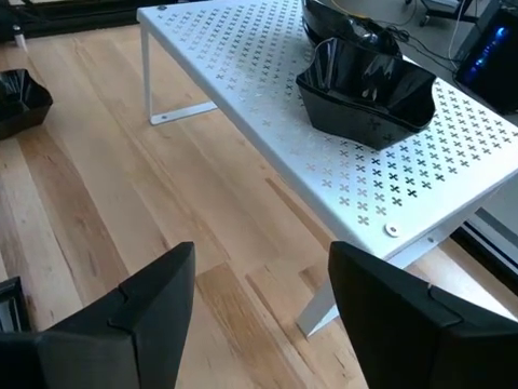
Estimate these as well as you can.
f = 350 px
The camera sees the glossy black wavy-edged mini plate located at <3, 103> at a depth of 402 millimeters.
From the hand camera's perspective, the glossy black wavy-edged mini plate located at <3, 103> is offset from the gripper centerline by 14 millimeters up.
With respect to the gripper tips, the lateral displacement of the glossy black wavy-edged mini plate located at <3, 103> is 279 millimeters left.
